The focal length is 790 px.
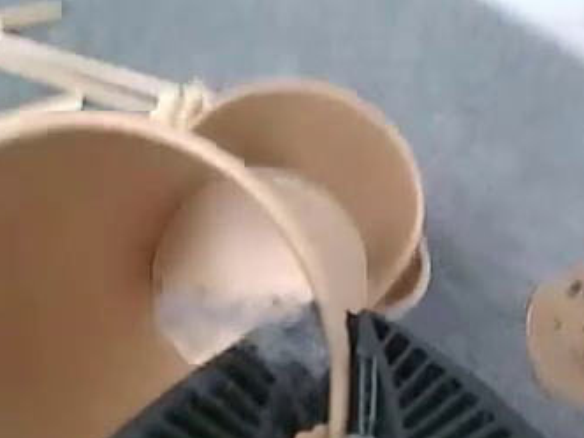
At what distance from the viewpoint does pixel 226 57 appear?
464 mm

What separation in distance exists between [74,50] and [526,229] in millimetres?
269

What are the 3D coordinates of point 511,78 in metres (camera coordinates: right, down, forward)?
(0.138, -0.089, 0.486)

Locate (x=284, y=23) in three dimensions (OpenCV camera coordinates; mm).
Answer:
(-5, -118, 481)

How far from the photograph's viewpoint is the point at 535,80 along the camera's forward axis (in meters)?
0.488

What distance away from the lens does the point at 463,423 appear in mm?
104

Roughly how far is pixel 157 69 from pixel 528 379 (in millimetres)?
262

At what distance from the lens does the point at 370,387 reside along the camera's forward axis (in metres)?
0.122

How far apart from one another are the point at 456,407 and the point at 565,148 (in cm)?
39.1

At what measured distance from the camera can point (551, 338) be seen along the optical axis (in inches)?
15.21

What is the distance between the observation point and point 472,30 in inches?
19.69

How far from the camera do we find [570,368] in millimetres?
380

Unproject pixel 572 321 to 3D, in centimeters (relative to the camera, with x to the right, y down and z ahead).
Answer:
(13.4, 4.9, 36.8)

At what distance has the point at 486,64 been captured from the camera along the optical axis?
48.8 centimetres

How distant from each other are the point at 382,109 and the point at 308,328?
0.347 metres

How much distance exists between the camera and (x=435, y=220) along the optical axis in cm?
42.9

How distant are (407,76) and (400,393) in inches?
15.04

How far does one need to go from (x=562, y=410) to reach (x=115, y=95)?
28.7 cm
